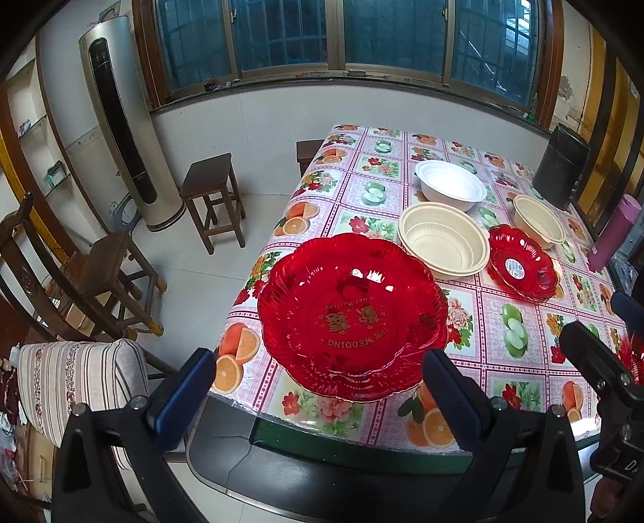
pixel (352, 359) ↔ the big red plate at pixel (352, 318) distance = 2.0 in
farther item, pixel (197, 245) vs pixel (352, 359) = Pixel (197, 245)
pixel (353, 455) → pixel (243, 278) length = 47.8 in
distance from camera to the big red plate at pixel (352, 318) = 11.4 in
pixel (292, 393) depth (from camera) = 9.3 in
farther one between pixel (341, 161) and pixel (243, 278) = Pixel (243, 278)
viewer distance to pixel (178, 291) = 50.4 in
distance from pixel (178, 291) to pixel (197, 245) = 14.5 in
